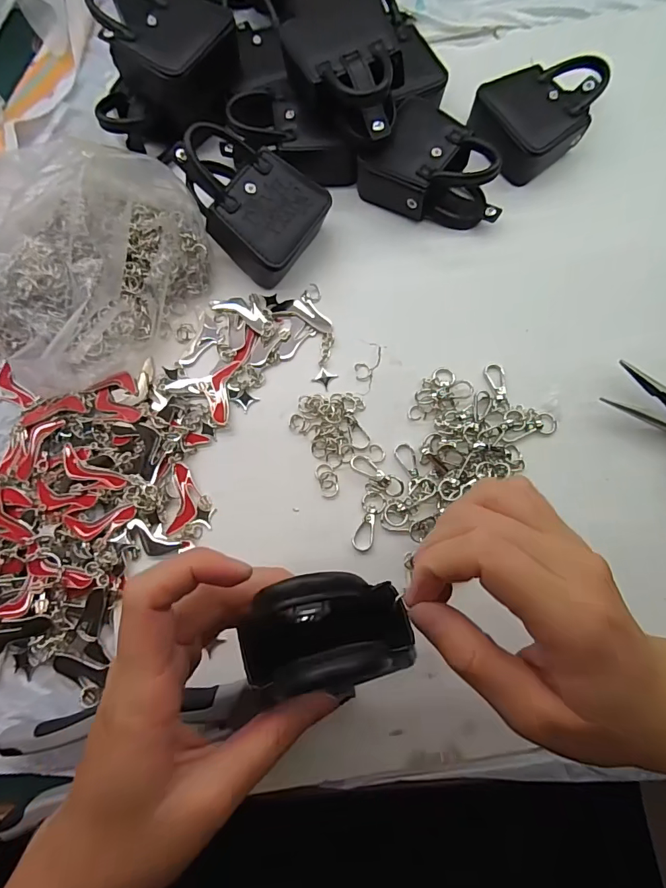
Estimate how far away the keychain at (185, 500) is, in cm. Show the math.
Opposite edges: (180, 463), (171, 536)
Physical size ≈ 4.9 cm
Size in the image = √((180 - 171)² + (536 - 463)²) = 74 px
Focal length ≈ 440 px
Depth = focal length × physical size / size in the image = 440 × 4.9 / 74 = 29.1 cm
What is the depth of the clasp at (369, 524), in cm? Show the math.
Opposite edges: (377, 494), (357, 551)
Physical size ≈ 4.0 cm
Size in the image = √((377 - 357)² + (551 - 494)²) = 60 px
Depth = focal length × physical size / size in the image = 440 × 4.0 / 60 = 29.3 cm
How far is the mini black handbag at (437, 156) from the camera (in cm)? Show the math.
Opposite edges: (357, 165), (500, 165)
Physical size ≈ 10.9 cm
Size in the image = 500 - 357 = 143 px
Depth = focal length × physical size / size in the image = 440 × 10.9 / 143 = 33.5 cm
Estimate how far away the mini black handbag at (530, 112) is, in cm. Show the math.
Opposite edges: (490, 144), (606, 61)
Physical size ≈ 11.5 cm
Size in the image = √((606 - 490)² + (144 - 61)²) = 143 px
Depth = focal length × physical size / size in the image = 440 × 11.5 / 143 = 35.4 cm
